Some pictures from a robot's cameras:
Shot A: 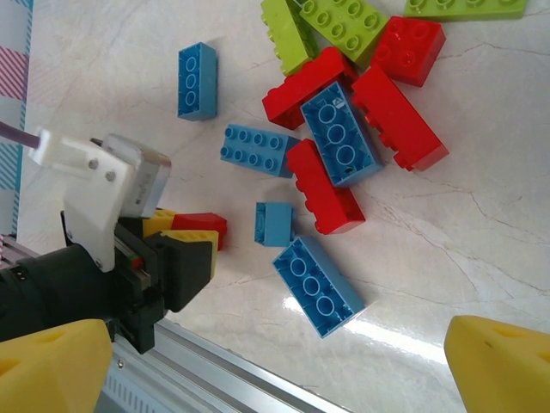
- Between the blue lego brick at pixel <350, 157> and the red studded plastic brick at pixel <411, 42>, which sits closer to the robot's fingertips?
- the blue lego brick
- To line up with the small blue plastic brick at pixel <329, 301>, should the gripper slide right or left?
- right
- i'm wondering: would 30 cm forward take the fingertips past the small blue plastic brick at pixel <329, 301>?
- yes
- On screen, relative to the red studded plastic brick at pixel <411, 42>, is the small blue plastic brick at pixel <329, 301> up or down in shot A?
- down
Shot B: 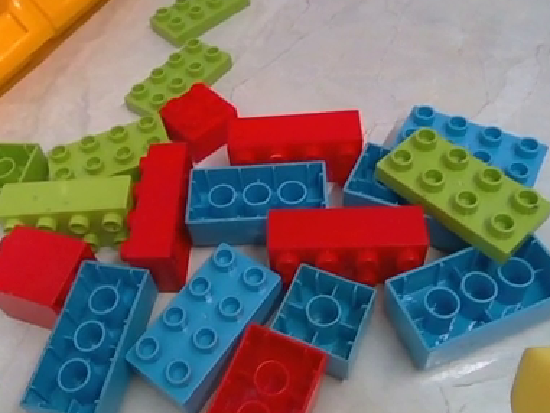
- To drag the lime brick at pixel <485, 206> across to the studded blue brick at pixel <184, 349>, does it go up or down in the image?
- down
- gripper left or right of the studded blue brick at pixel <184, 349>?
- right
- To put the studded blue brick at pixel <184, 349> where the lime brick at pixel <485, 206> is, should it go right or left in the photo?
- right
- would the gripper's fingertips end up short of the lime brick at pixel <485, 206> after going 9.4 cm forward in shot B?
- yes
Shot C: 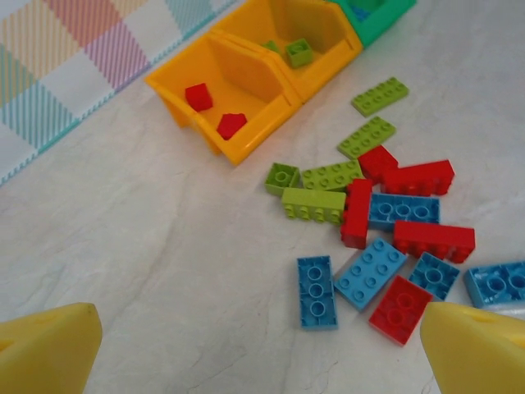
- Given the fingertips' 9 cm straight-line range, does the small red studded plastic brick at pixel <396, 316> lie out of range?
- yes
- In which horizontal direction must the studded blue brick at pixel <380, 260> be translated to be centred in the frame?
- left
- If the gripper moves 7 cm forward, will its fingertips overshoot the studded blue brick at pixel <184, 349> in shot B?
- no
